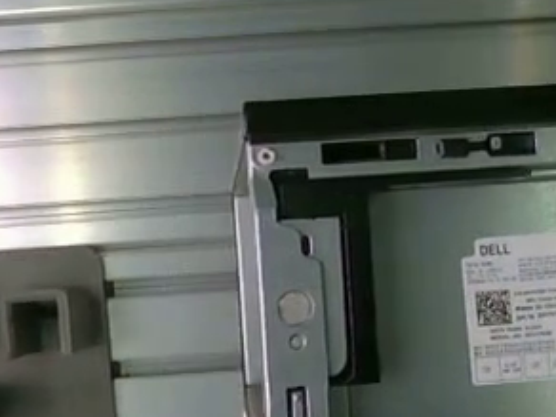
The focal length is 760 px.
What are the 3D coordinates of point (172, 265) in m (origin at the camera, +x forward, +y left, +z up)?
(0.370, 0.052, -0.028)

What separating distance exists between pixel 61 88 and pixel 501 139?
236 millimetres

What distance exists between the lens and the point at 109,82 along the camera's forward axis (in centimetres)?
37.5

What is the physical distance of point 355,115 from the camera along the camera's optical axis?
211mm

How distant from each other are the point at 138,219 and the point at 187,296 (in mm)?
45

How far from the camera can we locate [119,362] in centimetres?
36.5

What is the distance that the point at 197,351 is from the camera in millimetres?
367

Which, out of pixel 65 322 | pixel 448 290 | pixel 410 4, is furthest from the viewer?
pixel 410 4

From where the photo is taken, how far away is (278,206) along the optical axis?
0.205 metres

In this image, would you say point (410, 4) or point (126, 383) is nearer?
point (126, 383)

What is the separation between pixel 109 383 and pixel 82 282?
5.1 cm

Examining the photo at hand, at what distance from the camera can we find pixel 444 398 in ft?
0.712

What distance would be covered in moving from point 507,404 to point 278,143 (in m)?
0.100

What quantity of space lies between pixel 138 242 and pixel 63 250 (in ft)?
0.119

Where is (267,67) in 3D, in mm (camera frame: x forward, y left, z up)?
(382, 6, 70)

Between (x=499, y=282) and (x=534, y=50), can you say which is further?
(x=534, y=50)

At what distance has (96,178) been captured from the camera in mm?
370

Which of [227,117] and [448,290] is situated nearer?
[448,290]

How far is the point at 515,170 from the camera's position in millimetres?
218

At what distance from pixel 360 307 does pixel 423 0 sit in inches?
9.08

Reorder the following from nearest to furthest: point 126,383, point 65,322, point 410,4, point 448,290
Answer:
point 448,290 → point 65,322 → point 126,383 → point 410,4

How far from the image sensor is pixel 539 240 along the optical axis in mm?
222

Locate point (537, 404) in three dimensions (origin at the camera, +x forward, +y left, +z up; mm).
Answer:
(219, -75, -57)
